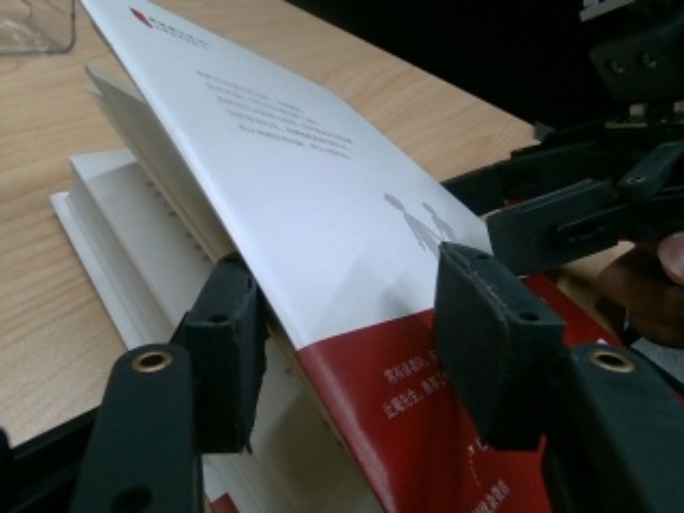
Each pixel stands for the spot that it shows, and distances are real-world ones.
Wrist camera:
### Measure the spot at pixel (16, 325) to the spot at pixel (635, 313), straight line.
25.5 centimetres

### Estimate the distance that separates the spot at pixel (69, 449) and the spot at pixel (285, 298).
4.1 centimetres

### Which sits in front relative to the camera, the spot at pixel (674, 289) or the spot at pixel (473, 355)?
the spot at pixel (473, 355)

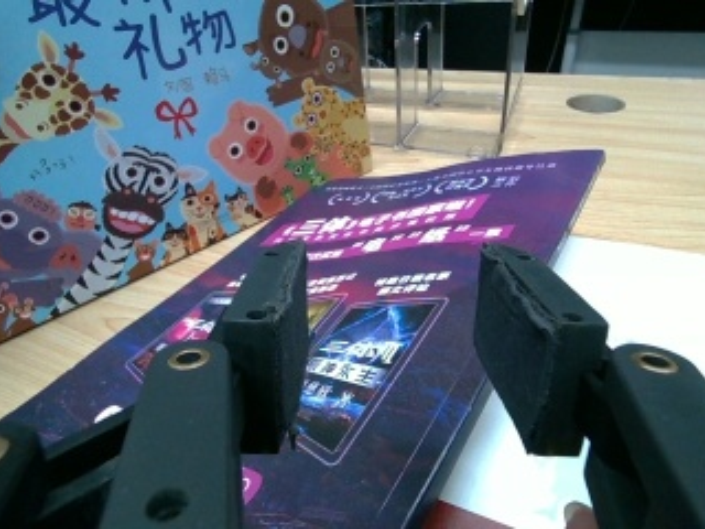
### Measure the spot at pixel (261, 488) to the spot at pixel (536, 366), straight line.
8.7 centimetres

### Estimate the distance that separates the spot at pixel (397, 411) and the spot at pixel (56, 479).
8.9 centimetres

### Which sits in front relative to the camera, the spot at pixel (261, 488) or the spot at pixel (536, 366)?
the spot at pixel (536, 366)

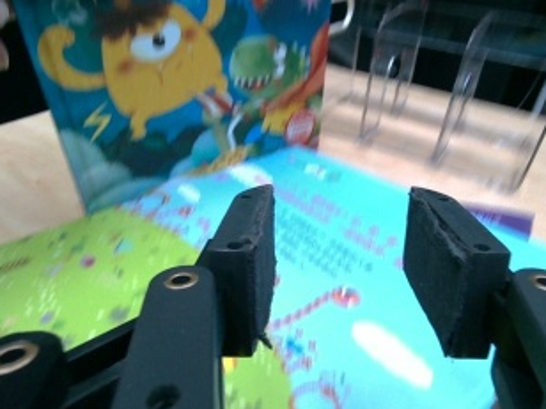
### Measure the spot at pixel (31, 158) to the spot at pixel (54, 319), straight line.
23.6 centimetres

### Estimate the distance that separates the spot at pixel (353, 115) and the spot at pixel (291, 30).
19.2 centimetres

### Which sits in front relative to the camera, the spot at pixel (291, 30) or the spot at pixel (46, 38)?
the spot at pixel (46, 38)

